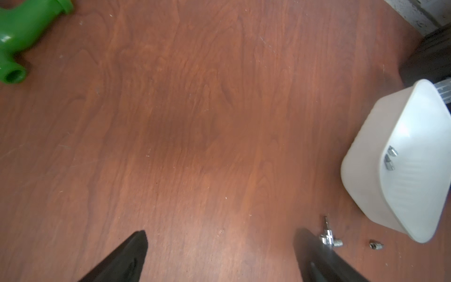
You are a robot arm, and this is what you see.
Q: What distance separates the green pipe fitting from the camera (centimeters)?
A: About 14.5 cm
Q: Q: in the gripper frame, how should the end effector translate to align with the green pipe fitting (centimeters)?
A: 17.1 cm left and 12.2 cm up
